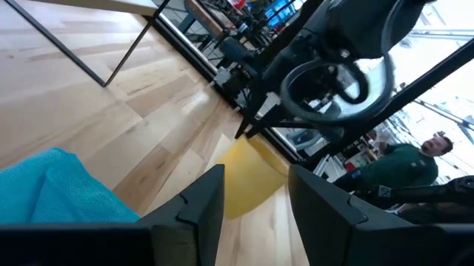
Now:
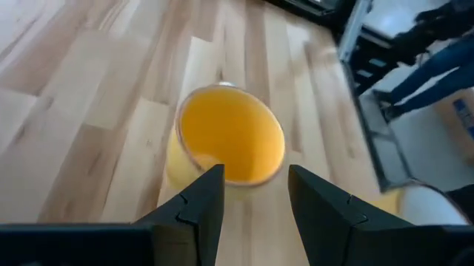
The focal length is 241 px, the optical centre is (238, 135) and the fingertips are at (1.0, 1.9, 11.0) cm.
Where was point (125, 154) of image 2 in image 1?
[174, 173]
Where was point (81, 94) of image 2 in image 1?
[162, 129]
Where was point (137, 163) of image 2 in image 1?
[180, 181]
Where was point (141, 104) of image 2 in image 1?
[189, 152]
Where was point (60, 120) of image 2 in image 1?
[149, 134]
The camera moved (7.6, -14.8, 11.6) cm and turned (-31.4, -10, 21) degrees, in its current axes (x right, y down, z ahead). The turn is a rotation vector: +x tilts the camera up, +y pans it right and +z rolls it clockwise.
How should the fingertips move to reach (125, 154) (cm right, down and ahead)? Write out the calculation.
In image 1: (174, 173)
Lens distortion: small
With the camera's turn undone = (174, 173) rotated by (31.4, 10, -21) degrees = (209, 53)
Shift in y = 53 − 154 = -101 px
Pixels from centre = 53 − 135 = -82 px
Depth = (focal length × move down − pixels from centre × move ahead) ÷ shift = (241 × (-14.8) − (-82) × 11.6) ÷ (-101) = (-3566.8 − (-951.2)) ÷ (-101) = -2615.6 ÷ (-101) = 25.9 cm
Right of the camera ≈ -12.3 cm
Down from the camera ≈ 2.1 cm
Offset = (right, down, depth) − fingertips = (-12.3, 2.1, 25.9) − (1.0, 1.9, 11.0) = (-13.3, 0.2, 14.9) cm
Between the fingers? no
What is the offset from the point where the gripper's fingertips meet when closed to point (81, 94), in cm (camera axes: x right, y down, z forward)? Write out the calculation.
In image 1: (162, 129)
Lens distortion: small
With the camera's turn undone = (162, 129) rotated by (31.4, 10, -21) degrees = (176, 12)
Shift in x = 176 − 81 = 95 px
Pixels from centre = 176 − 238 = -62 px
Depth = (focal length × move right − pixels from centre × move ahead) ÷ shift = (241 × 7.6 − (-62) × 11.6) ÷ 95 = (1831.6 − (-719.2)) ÷ 95 = 2550.8 ÷ 95 = 26.9 cm
Right of the camera ≈ -17.9 cm
Down from the camera ≈ -4.5 cm
Offset = (right, down, depth) − fingertips = (-17.9, -4.5, 26.9) − (1.0, 1.9, 11.0) = (-18.9, -6.4, 15.9) cm
Between the fingers? no
